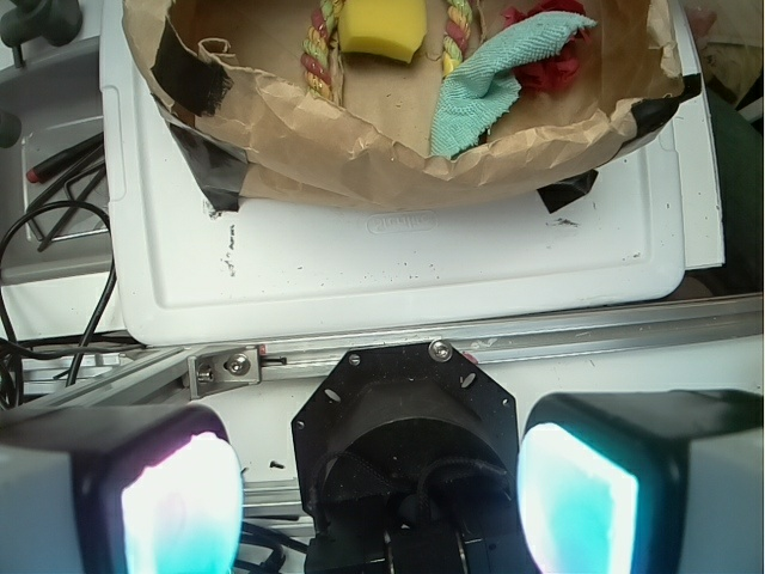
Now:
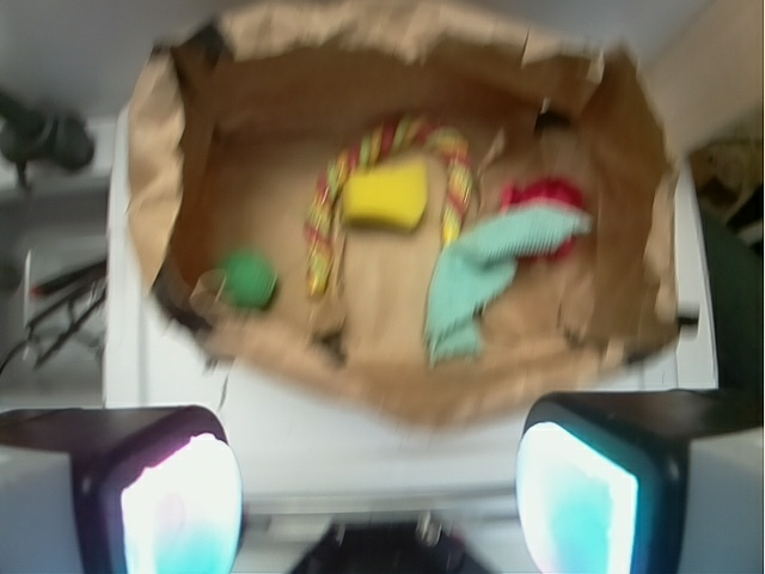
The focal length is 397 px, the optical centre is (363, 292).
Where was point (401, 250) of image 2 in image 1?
[401, 85]
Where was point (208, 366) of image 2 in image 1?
[214, 214]
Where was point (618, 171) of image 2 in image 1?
out of view
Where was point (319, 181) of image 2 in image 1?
[314, 14]
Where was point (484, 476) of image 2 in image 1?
[492, 305]
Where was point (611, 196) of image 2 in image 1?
[613, 12]
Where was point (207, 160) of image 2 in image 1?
[198, 1]
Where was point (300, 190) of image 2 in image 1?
[295, 29]
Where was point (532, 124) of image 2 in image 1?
out of view
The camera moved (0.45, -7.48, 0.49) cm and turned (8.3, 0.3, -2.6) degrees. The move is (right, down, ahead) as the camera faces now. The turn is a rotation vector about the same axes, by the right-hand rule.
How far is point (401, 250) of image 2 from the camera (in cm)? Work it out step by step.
Same point in image 1: (401, 85)
Lens distortion: small
Without the rotation = (401, 85) rotated by (-8.3, -0.3, 2.6) degrees = (404, 155)
Disparity in y = 155 - 250 = -95 px
Pixels from centre = 155 - 292 = -137 px
Depth = (focal length × move down - pixels from centre × move ahead) / disparity = (397 × (-7.48) - (-137) × 0.49) / (-95) = (-2969.56 - (-67.13)) / (-95) = -2902.43 / (-95) = 30.6 cm
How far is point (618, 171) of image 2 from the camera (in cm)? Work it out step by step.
Same point in image 1: out of view, so can't triangulate
Depth ≈ 22.9 cm
